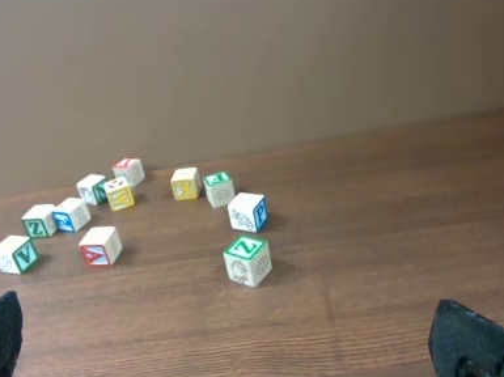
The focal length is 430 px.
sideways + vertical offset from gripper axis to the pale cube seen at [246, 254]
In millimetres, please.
right: 16 millimetres, then down: 157 millimetres
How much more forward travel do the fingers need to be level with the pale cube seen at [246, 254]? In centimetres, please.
23.5 centimetres
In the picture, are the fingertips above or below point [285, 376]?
above
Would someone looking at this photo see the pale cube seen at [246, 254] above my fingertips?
yes
